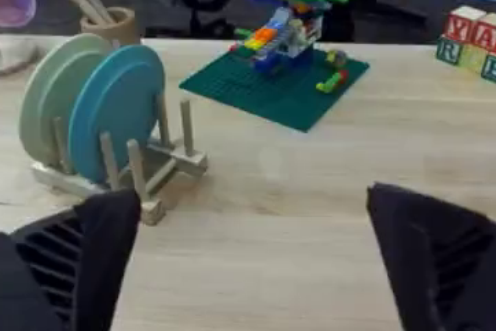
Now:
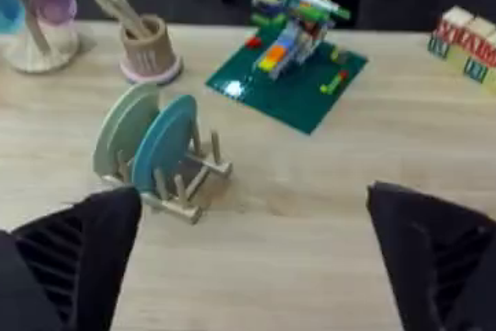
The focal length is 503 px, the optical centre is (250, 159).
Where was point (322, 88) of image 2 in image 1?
[318, 86]
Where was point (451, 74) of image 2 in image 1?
[467, 78]
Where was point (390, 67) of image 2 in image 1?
[397, 72]
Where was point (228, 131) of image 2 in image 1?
[207, 127]
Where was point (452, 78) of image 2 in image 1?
[469, 82]
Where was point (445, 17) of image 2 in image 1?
[454, 13]
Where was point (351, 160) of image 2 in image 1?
[359, 156]
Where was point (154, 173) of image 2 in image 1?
[101, 144]
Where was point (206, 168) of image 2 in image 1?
[175, 160]
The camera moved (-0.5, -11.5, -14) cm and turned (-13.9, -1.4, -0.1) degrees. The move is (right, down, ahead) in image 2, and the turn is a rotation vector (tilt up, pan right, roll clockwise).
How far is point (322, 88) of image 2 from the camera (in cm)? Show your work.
Same point in image 1: (318, 86)
Lens distortion: small
With the camera's turn undone = (318, 86) rotated by (13.9, 1.4, 0.1) degrees = (336, -46)
Parallax in y = -46 - 88 = -134 px
Pixels from centre = -46 - 159 = -205 px
Depth = (focal length · move down - pixels from centre · move ahead) / parallax = (503 · (-11.5) - (-205) · (-14)) / (-134) = (-5784.5 - 2870) / (-134) = -8654.5 / (-134) = 64.6 cm
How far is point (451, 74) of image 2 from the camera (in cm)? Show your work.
Same point in image 1: (467, 78)
Lens distortion: small
With the camera's turn undone = (467, 78) rotated by (13.9, 1.4, 0.1) degrees = (499, -56)
Parallax in y = -56 - 74 = -130 px
Pixels from centre = -56 - 159 = -215 px
Depth = (focal length · move down - pixels from centre · move ahead) / parallax = (503 · (-11.5) - (-215) · (-14)) / (-130) = (-5784.5 - 3010) / (-130) = -8794.5 / (-130) = 67.7 cm
